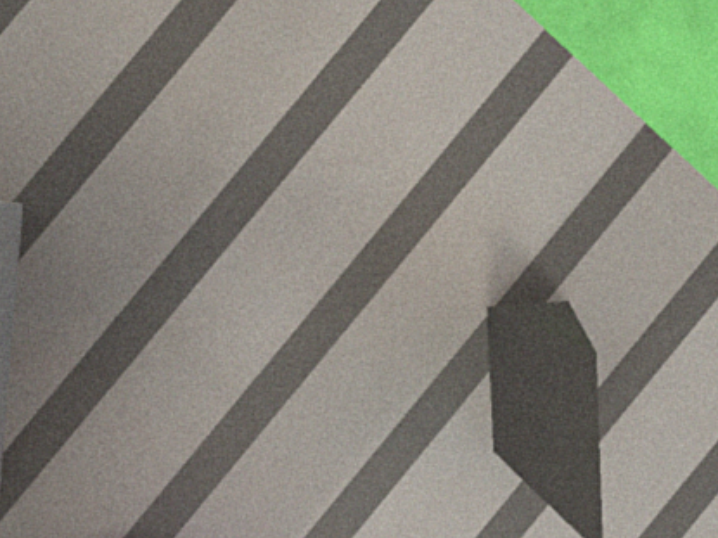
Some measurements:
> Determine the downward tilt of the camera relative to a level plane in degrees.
around 82°
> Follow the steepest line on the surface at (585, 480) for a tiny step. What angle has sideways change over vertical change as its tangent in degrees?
around 0°
